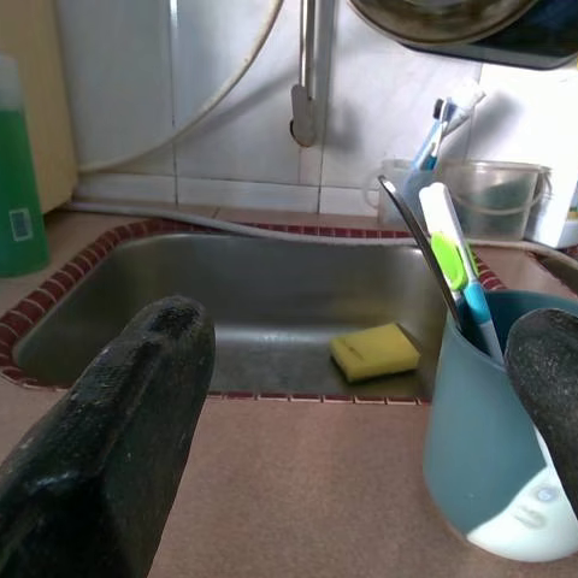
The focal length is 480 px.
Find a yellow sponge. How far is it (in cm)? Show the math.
Position in the image: (375, 349)
Edge pixels: (335, 361), (411, 344)
Size in pixels = sqrt((411 - 335)^2 + (361 - 344)^2) = 78 px
Actual size ≈ 9.8 cm
Distance from the camera = focal length * actual size / size in pixels = 480 * 9.8 / 78 = 60.3 cm
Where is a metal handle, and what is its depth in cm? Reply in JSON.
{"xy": [426, 249], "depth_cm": 20.5}
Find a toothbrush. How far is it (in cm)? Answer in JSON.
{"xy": [453, 258], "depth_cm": 20.1}
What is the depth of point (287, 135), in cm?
61.9
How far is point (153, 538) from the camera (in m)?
0.072
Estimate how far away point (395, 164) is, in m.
0.612
